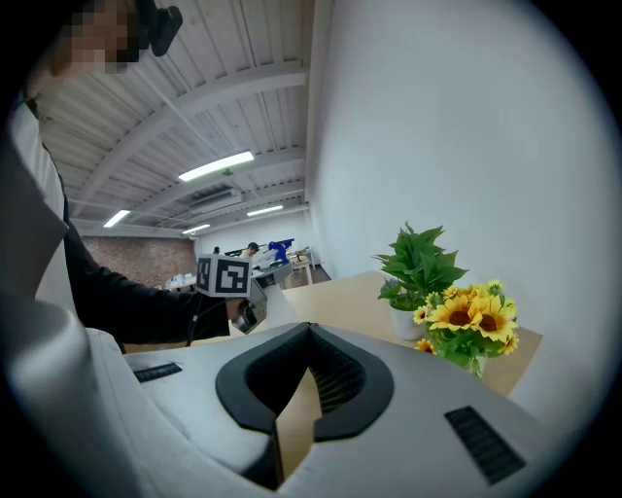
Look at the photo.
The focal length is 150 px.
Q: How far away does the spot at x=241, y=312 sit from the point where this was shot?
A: 26 centimeters.
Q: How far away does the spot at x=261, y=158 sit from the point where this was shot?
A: 277 centimeters.
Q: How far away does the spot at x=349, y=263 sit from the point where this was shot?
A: 179 centimeters.
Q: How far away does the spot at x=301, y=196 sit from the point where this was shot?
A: 457 centimeters.
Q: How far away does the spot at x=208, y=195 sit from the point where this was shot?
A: 363 centimeters.
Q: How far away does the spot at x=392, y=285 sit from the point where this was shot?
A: 39 centimeters.
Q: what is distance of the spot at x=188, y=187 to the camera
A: 267 centimeters.
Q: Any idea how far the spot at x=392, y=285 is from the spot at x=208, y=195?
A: 487 centimeters.
